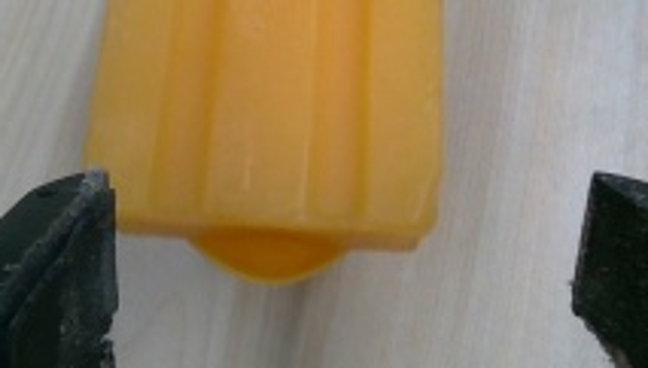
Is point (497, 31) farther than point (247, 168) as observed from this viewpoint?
Yes

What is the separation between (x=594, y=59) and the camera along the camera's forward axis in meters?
0.23

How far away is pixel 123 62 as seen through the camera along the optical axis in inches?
5.23

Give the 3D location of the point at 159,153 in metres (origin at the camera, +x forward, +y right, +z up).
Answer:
(0.128, -0.032, 0.006)

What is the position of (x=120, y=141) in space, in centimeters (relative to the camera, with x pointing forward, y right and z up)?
(12.8, -4.0, 0.8)

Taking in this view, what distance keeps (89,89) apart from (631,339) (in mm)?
190

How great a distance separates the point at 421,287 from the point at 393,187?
0.09 meters

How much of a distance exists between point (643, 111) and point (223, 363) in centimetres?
15.7

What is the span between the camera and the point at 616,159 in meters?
0.22

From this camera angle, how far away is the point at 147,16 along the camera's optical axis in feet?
0.45

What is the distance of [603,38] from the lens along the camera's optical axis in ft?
0.74

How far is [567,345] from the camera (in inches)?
7.94

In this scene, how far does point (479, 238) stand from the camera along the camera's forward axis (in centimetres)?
21.0

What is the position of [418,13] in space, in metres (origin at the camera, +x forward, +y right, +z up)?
(0.136, 0.019, 0.035)

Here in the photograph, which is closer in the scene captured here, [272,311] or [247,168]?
[247,168]

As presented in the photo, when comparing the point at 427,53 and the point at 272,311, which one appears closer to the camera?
the point at 427,53

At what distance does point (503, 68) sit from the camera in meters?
0.23

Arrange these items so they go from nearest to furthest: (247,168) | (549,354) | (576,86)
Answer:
(247,168), (549,354), (576,86)

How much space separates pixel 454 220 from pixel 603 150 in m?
0.05

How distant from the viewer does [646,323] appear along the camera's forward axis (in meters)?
0.09

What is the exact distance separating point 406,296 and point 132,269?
87mm

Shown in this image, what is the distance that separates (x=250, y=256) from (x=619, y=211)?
0.08 m

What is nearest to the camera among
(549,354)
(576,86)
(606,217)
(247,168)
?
(606,217)
